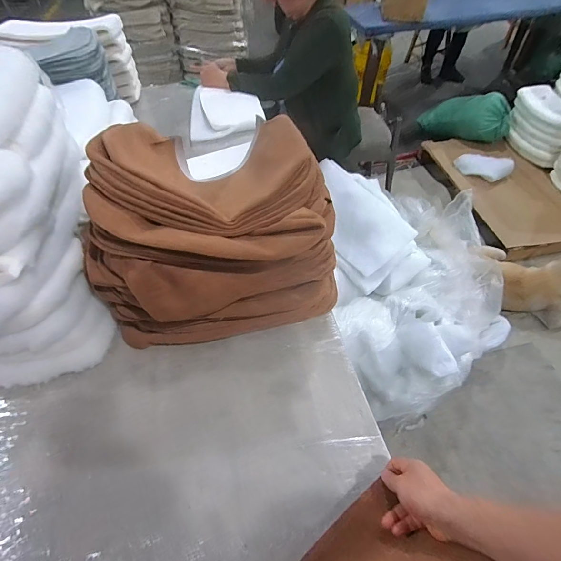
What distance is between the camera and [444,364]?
1.155m

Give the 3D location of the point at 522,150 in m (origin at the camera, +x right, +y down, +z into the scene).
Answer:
(1.503, -0.808, 2.147)

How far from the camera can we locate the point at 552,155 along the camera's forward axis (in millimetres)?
2022

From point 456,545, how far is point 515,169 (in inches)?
85.62

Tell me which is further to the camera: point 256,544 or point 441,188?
point 441,188

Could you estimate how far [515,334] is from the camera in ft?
5.075

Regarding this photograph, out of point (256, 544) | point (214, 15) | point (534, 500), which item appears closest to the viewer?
point (256, 544)

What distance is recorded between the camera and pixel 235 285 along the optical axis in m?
0.665

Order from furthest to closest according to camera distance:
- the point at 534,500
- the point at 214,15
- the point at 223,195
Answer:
the point at 214,15 → the point at 534,500 → the point at 223,195

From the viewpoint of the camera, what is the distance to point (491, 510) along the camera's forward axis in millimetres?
405

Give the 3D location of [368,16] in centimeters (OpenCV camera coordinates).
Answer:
(55.5, -166.9, 218.6)

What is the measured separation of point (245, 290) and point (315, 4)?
4.069 ft

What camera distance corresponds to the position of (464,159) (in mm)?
2122

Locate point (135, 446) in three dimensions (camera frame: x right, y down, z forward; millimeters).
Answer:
(-272, 312, 649)

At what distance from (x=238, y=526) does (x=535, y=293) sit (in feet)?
5.150

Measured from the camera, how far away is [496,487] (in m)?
1.197

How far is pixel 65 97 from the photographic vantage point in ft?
3.402

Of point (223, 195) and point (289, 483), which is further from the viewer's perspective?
point (223, 195)

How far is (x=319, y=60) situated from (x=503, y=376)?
1.509 metres

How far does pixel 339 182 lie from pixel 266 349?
0.889 meters

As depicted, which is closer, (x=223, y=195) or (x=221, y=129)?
(x=223, y=195)

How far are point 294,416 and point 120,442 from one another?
332 millimetres

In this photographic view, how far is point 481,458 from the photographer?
1251 millimetres
